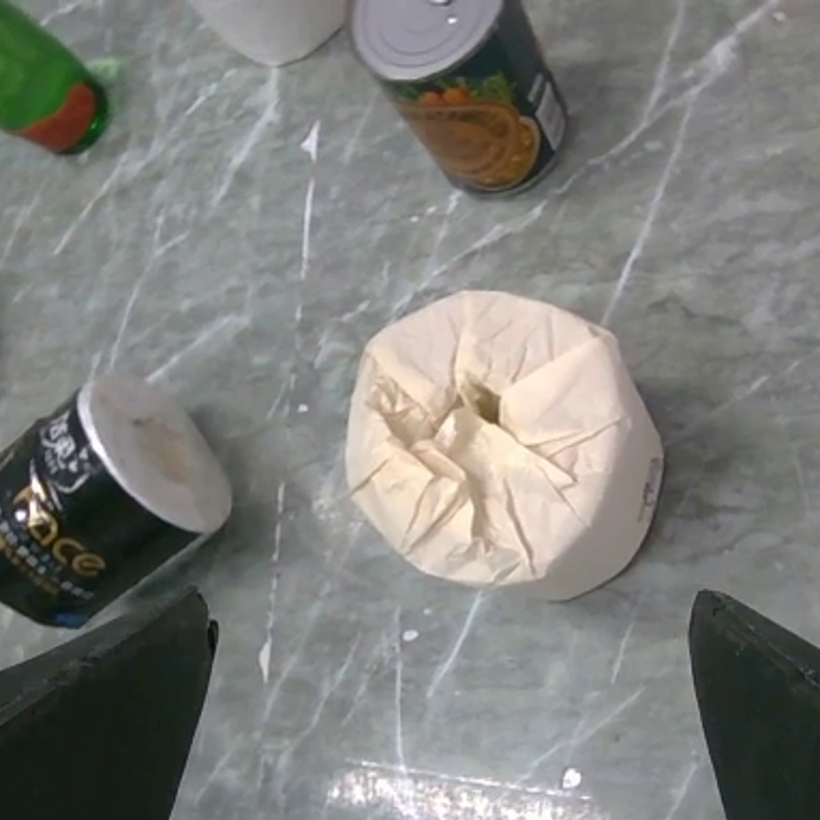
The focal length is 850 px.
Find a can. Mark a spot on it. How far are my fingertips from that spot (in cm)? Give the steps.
Where the fingertips would meet: at (446, 614), depth ≈ 14.9 cm
Can: at (463, 69), depth ≈ 34.7 cm
Forward = object depth − fingertip depth = 34.7 − 14.9 = 19.8 cm
Right of the fingertips ≈ 0.0 cm
Down from the fingertips ≈ -20.1 cm
Total distance = √(forward² + right² + down²) = √(19.8² + 0.0² + (-20.1)²) = 28.2 cm
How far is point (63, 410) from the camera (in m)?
0.411
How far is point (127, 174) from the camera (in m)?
0.541
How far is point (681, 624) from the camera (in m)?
0.388
